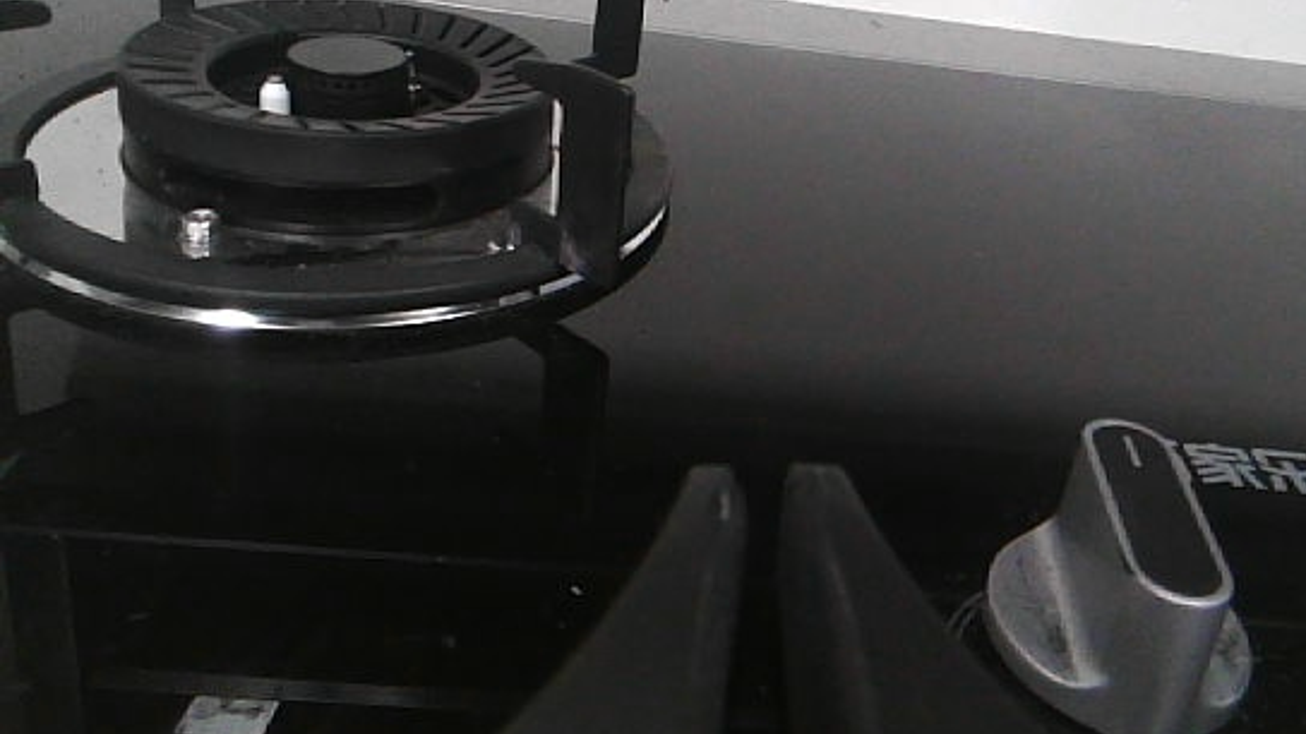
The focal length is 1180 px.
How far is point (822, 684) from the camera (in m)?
0.08
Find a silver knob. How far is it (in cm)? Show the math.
Position in the image: (1112, 622)
Edges: (1041, 525), (1248, 668)
Span in pixels = √((1248 - 1041)² + (668 - 525)²) = 252 px
Real span ≈ 4.1 cm
Depth = focal length · real span / span in pixels = 1180 · 4.1 / 252 = 19.2 cm
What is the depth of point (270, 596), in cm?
19.5
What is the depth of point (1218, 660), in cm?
19.5
